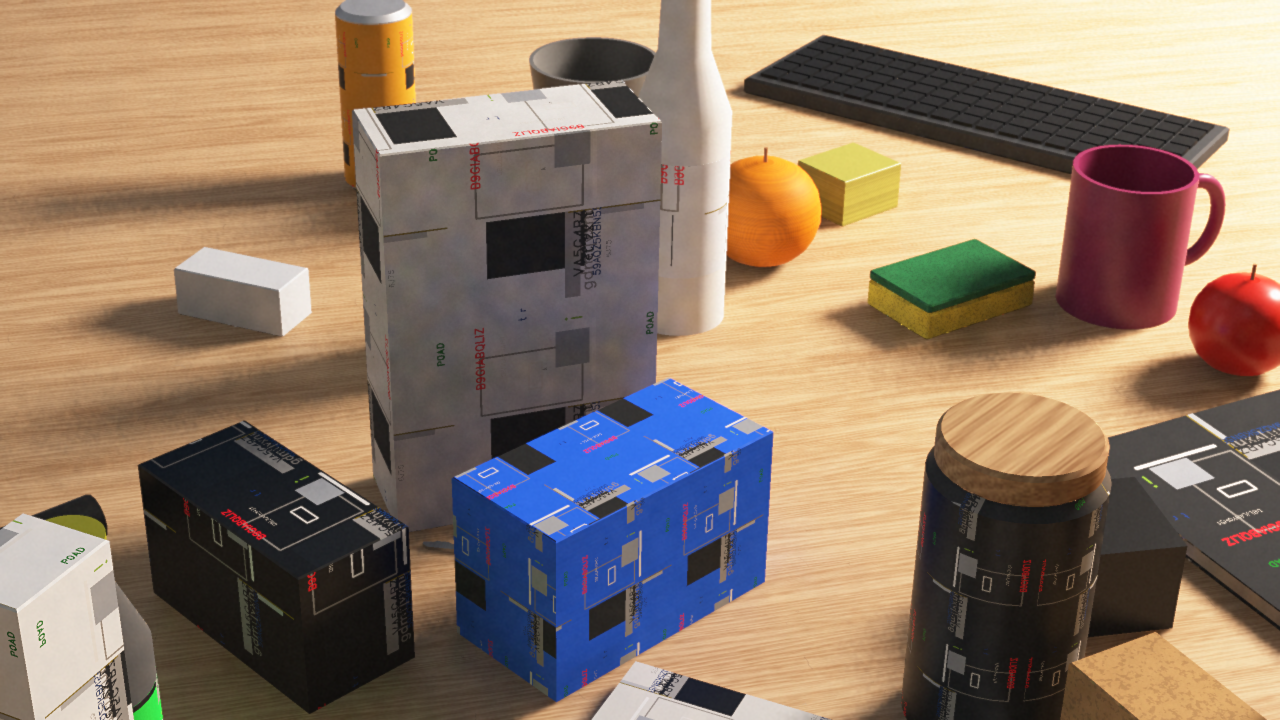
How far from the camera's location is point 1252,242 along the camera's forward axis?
136.8cm

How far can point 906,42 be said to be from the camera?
67.42 inches

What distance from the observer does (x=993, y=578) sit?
2.721 feet

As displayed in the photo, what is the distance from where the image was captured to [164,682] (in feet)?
3.037

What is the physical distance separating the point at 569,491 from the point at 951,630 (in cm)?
18.5

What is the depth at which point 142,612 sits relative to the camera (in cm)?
97.3

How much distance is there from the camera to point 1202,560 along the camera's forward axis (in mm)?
1020

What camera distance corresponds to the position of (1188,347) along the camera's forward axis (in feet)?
4.043

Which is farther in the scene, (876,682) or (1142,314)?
(1142,314)

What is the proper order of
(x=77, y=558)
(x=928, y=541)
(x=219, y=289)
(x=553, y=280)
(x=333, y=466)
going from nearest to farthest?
1. (x=77, y=558)
2. (x=928, y=541)
3. (x=553, y=280)
4. (x=333, y=466)
5. (x=219, y=289)

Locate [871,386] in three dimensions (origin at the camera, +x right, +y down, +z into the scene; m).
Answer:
(0.139, 0.016, 1.183)

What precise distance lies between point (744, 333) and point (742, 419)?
0.901 feet

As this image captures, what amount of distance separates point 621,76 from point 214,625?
0.602 meters

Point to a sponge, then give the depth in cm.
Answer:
[951,288], 124.2 cm

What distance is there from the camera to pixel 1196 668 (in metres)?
0.841

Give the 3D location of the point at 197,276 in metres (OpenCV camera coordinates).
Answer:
(-0.276, -0.052, 1.228)

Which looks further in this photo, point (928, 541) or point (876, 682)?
point (876, 682)

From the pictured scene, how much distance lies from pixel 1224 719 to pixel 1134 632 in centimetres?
16.2
